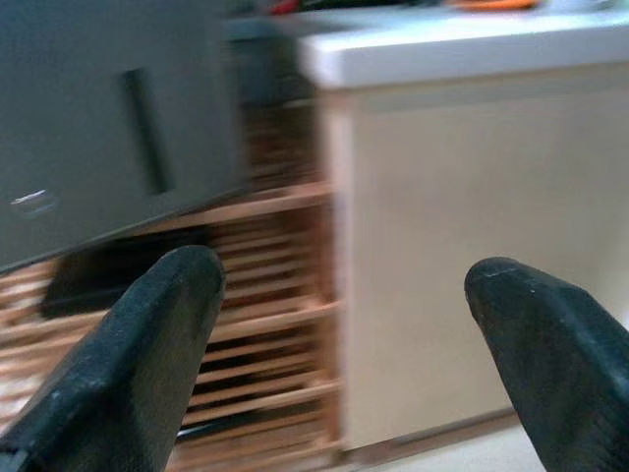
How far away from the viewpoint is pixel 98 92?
32.7cm

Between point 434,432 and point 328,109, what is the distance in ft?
2.353

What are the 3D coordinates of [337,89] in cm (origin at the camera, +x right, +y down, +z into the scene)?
(1.9, -14.0, 38.5)

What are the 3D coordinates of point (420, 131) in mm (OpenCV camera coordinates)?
(107, -108, 418)

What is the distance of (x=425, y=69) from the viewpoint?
37.9 cm

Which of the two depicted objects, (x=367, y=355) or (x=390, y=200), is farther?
(x=367, y=355)

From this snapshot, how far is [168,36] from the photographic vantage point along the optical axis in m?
0.335

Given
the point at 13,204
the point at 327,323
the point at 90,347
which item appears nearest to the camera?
the point at 90,347

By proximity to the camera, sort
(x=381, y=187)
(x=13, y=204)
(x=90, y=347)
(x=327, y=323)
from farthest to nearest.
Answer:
1. (x=327, y=323)
2. (x=381, y=187)
3. (x=13, y=204)
4. (x=90, y=347)

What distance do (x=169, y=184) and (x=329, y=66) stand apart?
0.618ft

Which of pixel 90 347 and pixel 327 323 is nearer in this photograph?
pixel 90 347

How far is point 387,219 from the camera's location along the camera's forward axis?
47.3 centimetres

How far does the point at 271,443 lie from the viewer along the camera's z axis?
0.806 meters

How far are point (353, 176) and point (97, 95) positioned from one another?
248 millimetres

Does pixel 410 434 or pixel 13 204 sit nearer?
pixel 13 204

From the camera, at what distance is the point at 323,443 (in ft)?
2.658

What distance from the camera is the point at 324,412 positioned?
2.617 feet

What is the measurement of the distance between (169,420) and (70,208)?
34.6 cm

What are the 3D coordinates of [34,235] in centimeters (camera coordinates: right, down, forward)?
(-24.9, 0.0, 35.0)

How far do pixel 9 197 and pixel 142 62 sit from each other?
15.7cm

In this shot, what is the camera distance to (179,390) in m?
0.077

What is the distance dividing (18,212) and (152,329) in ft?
1.163

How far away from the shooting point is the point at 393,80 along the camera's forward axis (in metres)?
0.379
